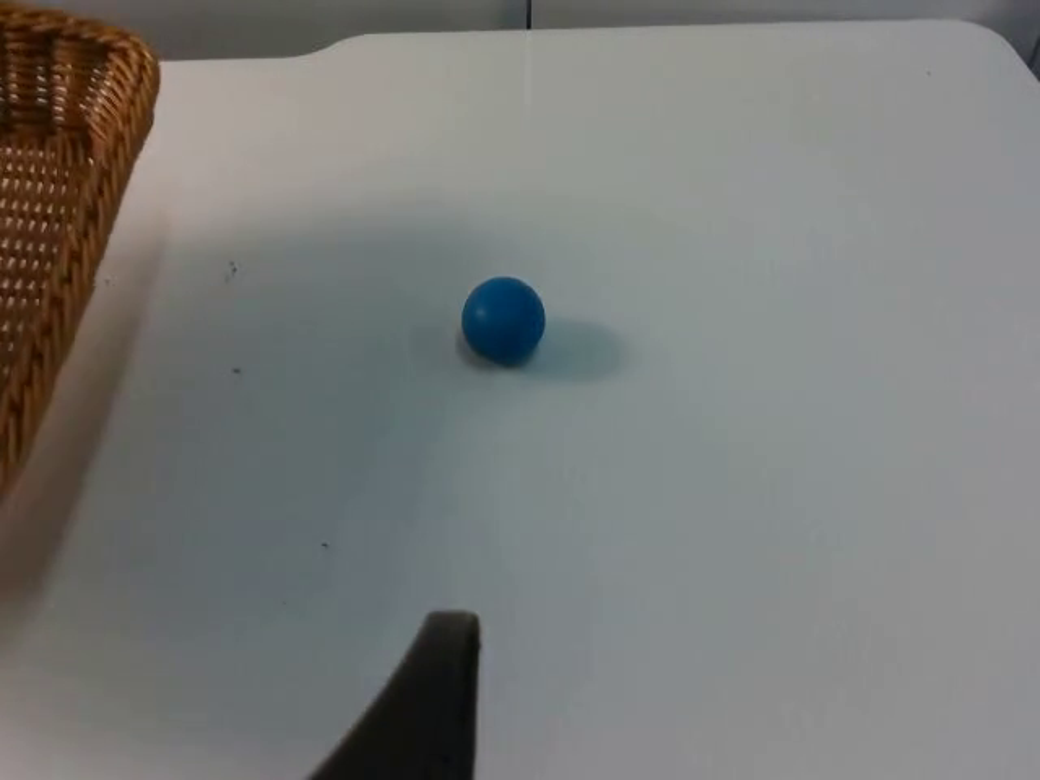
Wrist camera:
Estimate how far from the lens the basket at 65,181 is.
507 millimetres

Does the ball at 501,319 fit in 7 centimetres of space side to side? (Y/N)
Y

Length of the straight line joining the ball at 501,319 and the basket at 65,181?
237 millimetres

